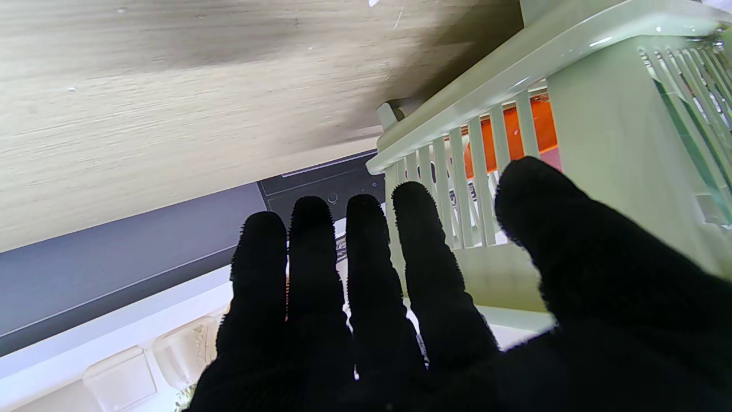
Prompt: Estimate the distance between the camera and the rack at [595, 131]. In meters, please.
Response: 0.158

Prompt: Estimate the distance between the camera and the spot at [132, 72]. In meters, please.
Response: 0.152

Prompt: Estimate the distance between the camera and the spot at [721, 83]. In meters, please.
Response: 0.202

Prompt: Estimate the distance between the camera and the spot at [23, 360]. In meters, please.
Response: 0.373

